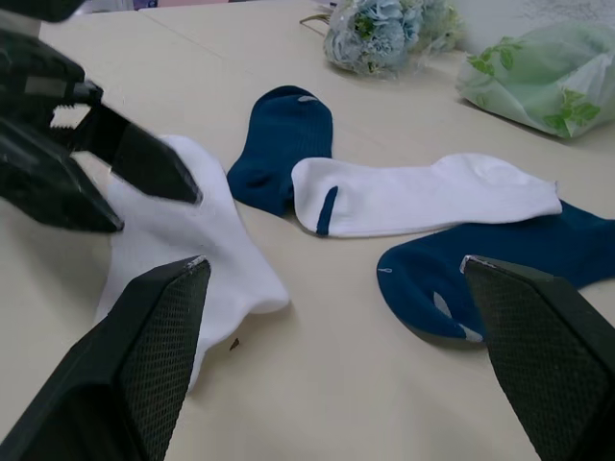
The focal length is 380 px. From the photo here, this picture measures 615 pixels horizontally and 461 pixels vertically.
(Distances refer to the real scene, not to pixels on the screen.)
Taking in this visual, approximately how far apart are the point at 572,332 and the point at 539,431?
2.2 centimetres

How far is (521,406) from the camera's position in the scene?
0.077m

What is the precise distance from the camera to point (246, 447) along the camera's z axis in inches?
5.87

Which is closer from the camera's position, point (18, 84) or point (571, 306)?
point (571, 306)

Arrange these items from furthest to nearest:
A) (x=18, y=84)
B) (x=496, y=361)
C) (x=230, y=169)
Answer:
1. (x=230, y=169)
2. (x=18, y=84)
3. (x=496, y=361)

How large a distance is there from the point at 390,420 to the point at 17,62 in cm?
21.7

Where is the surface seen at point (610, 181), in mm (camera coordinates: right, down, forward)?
(288, -46, 349)

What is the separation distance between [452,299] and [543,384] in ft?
0.474

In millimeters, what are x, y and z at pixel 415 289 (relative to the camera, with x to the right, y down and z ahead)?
(60, 33, 206)

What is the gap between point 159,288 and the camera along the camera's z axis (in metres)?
0.074

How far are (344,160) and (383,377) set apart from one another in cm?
19.7

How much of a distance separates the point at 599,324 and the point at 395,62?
18.91 inches

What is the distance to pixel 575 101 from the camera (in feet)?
1.227

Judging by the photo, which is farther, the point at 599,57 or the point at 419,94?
the point at 419,94

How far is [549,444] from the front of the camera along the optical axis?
0.224 feet

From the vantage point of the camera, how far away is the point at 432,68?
54.4cm

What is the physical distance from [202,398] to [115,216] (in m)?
0.085

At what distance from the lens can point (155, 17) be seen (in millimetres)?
624

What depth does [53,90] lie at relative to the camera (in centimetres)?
17.0

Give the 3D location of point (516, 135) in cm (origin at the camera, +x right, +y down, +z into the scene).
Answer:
(22.9, -10.3, 40.5)

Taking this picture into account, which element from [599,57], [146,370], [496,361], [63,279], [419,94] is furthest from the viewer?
[419,94]

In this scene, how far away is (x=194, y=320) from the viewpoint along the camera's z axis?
0.296 ft

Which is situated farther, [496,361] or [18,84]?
[18,84]
